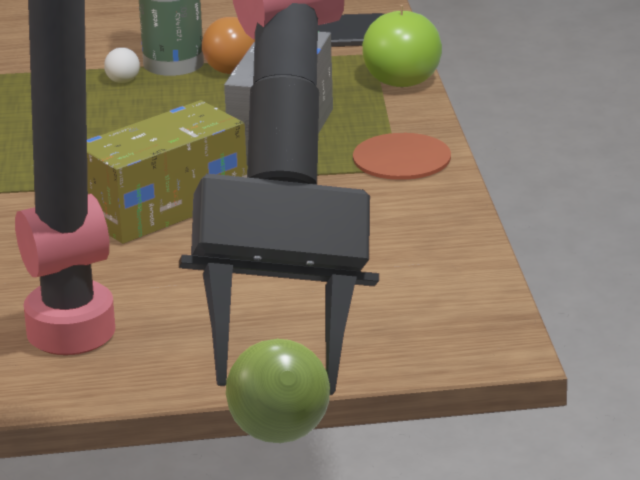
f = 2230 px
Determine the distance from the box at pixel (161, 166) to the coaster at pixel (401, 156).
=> 0.25 m
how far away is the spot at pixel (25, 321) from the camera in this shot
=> 1.78 m
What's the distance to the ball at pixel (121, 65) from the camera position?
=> 2.20 m
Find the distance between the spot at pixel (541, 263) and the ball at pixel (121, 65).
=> 1.41 m
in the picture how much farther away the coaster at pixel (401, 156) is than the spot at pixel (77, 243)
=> 0.32 m
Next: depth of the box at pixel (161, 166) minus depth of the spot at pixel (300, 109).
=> 0.48 m
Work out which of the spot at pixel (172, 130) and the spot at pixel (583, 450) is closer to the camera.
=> the spot at pixel (172, 130)
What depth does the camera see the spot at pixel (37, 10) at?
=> 1.60 m
